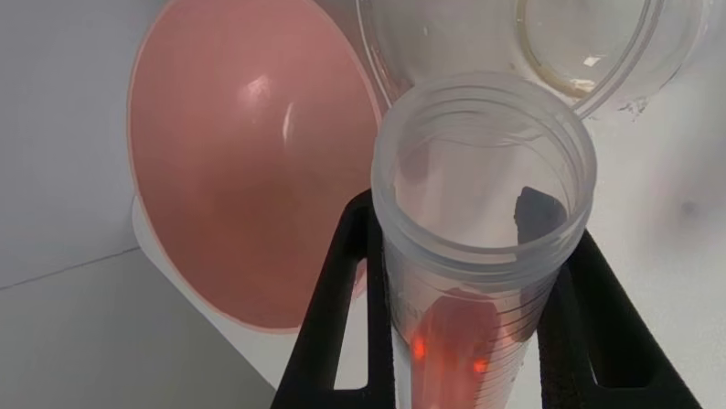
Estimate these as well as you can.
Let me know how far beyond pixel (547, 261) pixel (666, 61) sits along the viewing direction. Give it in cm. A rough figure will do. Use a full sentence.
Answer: How much farther pixel (666, 61) is than pixel (547, 261) from the camera: 12 cm.
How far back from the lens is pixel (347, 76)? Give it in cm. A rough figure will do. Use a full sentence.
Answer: The camera depth at pixel (347, 76) is 29 cm.
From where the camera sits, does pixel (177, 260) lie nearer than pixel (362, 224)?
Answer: no
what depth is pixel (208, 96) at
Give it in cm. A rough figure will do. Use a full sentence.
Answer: Along the camera's viewing axis, pixel (208, 96) is 30 cm out.
